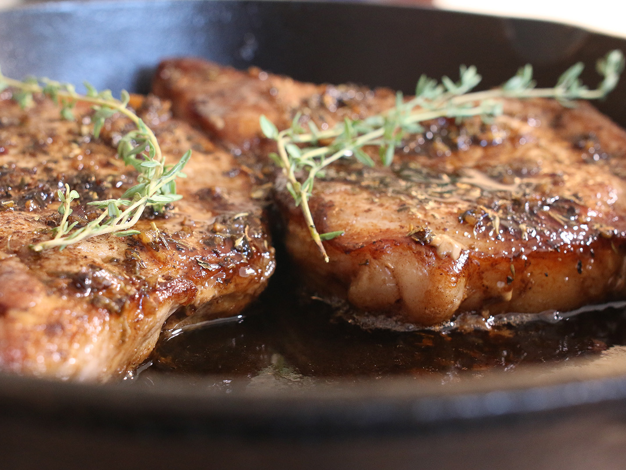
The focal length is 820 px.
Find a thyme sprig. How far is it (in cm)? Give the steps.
Pixel: (409, 121)
Edge pixels: (280, 167), (622, 55)
Apparent span = √((622 - 280)² + (167 - 55)²) = 360 px
Actual span ≈ 8.5 cm
Distance = focal length × actual span / apparent span = 820 × 8.5 / 360 = 19.4 cm
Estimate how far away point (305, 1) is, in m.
0.253
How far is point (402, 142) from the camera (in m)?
0.201
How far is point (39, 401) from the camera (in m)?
0.101
